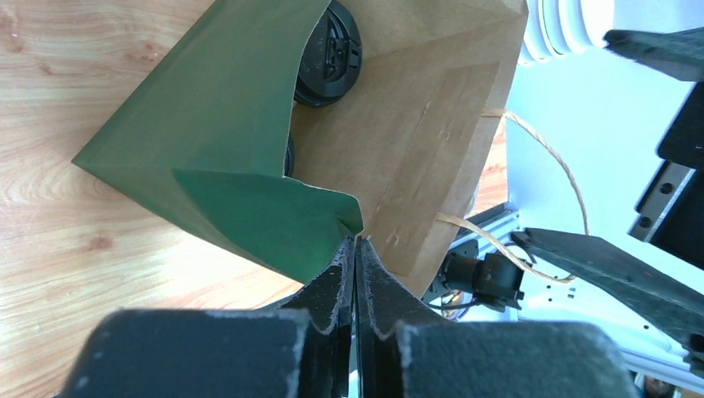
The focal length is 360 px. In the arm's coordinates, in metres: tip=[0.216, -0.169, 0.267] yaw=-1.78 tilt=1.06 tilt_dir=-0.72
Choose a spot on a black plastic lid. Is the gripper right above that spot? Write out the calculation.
Black plastic lid: pixel (330, 61)
Where the gripper would land: (174, 212)
Offset right in the picture ≈ 0.078 m
Offset up in the picture ≈ 0.126 m
Picture right, in the arm's axes = (cos(yaw), sin(yaw)) = (cos(-1.78), sin(-1.78)) = (-0.208, -0.978)
Picture up, in the arm's axes = (-sin(yaw), cos(yaw)) = (0.978, -0.208)
Move = offset right · picture right + offset up · picture up = 0.078 · (-0.208, -0.978) + 0.126 · (0.978, -0.208) = (0.107, -0.102) m
Goal = tip + move = (0.216, -0.169) + (0.107, -0.102) = (0.323, -0.271) m
Length of the move = √(0.107² + (-0.102)²) = 0.148 m
Lined up (within 0.02 m)? 0.148 ≥ 0.02, so no
